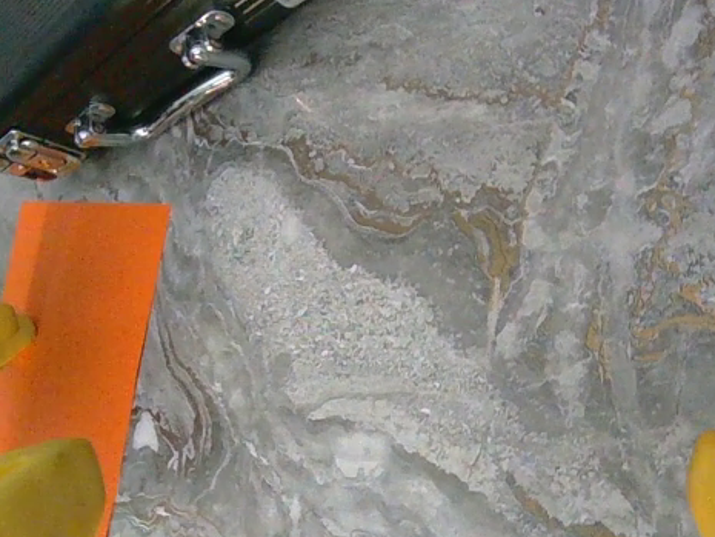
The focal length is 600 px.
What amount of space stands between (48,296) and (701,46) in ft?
1.236

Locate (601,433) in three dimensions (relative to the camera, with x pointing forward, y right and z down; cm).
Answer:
(15.6, 6.4, 4.3)

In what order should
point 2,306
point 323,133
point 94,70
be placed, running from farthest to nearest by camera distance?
point 2,306 → point 94,70 → point 323,133

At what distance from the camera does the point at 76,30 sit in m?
0.253

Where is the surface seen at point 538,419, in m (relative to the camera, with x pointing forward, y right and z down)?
(0.168, 0.051, 0.042)

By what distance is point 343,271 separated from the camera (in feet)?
0.738

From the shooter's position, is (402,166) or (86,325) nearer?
(402,166)

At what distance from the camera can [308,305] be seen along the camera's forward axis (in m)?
0.235

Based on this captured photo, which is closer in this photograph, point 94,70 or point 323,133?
point 323,133

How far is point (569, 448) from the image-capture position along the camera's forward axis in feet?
0.529

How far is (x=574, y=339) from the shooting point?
0.164m

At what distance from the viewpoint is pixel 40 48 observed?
0.270 m

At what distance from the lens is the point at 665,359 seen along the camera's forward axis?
0.487ft

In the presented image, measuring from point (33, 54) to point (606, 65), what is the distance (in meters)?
0.249

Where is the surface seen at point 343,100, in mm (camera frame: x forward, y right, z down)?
(238, -5, -67)

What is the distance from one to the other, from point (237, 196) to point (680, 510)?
0.682ft

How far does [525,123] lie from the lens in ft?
0.601

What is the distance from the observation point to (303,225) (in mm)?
243

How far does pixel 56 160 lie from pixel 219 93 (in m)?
0.119

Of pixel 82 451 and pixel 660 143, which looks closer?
pixel 82 451

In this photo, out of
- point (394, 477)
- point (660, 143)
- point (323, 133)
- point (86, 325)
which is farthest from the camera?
point (86, 325)

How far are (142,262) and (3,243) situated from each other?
0.197 meters
